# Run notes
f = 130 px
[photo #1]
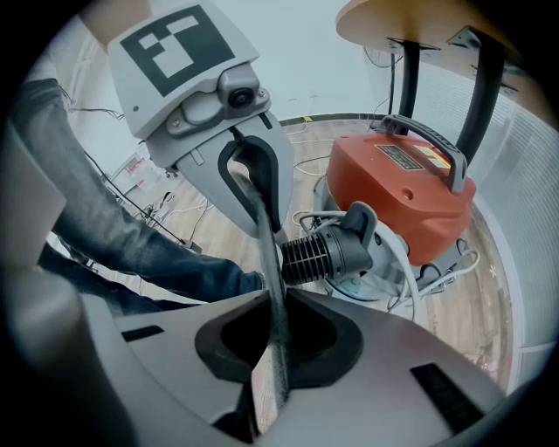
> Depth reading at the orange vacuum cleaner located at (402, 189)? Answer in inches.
about 3.6 inches
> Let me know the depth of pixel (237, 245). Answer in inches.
about 24.7 inches
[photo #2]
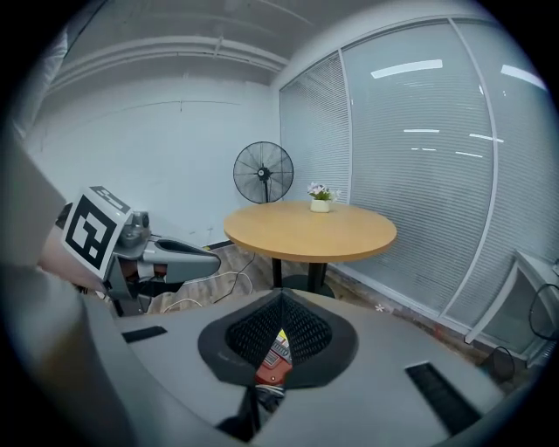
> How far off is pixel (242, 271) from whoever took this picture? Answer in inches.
about 55.3 inches
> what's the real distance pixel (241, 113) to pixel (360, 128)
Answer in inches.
about 63.5 inches
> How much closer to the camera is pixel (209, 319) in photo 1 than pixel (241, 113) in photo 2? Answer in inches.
57.9 inches
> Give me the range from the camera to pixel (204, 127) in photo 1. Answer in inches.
about 3.1 inches
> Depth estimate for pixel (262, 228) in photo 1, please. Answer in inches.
about 4.6 inches
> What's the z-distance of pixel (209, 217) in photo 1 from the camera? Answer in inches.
about 31.0 inches
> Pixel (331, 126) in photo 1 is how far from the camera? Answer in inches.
about 48.4 inches
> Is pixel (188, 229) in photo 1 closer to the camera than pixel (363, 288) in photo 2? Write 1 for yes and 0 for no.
1
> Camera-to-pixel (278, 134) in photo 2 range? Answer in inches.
about 68.4 inches
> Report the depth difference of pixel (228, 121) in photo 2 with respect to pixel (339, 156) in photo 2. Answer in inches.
about 15.0 inches
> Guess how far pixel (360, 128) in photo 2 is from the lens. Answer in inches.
about 33.8 inches
